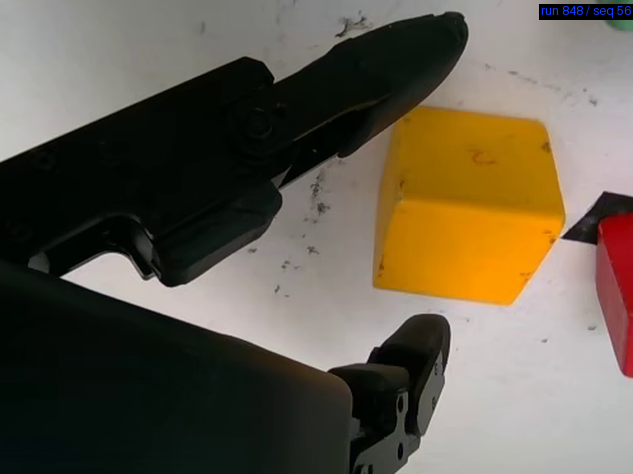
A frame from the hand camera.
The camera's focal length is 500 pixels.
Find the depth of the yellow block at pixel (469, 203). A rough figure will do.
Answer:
14 centimeters
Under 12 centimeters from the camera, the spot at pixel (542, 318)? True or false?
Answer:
false
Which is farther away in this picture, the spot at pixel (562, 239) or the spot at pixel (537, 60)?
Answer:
the spot at pixel (562, 239)
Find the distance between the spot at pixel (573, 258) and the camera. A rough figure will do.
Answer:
22 centimeters
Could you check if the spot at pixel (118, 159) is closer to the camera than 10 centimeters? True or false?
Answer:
true
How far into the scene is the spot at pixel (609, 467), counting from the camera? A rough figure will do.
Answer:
40 centimeters
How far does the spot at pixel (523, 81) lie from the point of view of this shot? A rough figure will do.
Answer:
16 centimeters
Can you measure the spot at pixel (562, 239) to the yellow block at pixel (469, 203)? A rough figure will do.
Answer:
9 centimeters
